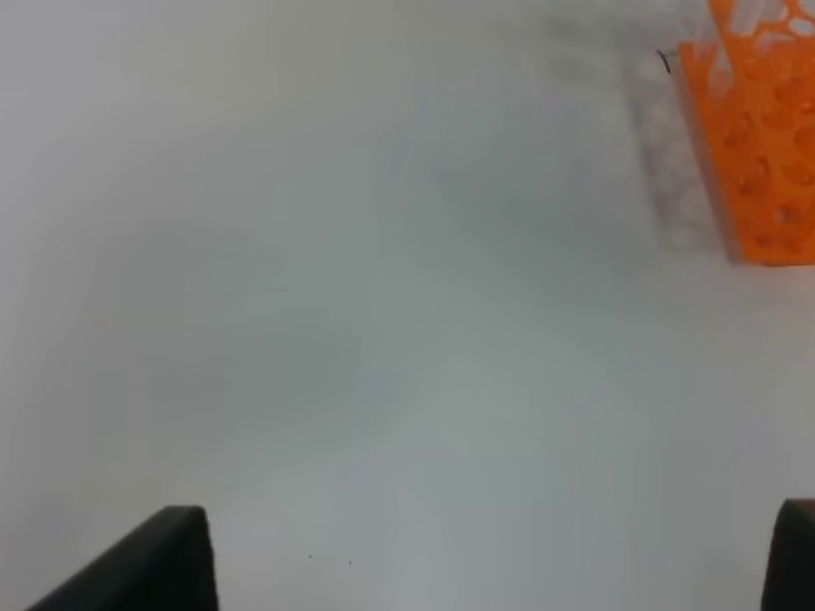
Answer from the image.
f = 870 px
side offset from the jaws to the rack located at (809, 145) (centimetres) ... right: 15.7
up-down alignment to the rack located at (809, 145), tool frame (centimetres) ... up: 0.3
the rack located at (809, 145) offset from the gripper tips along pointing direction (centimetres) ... 31.4
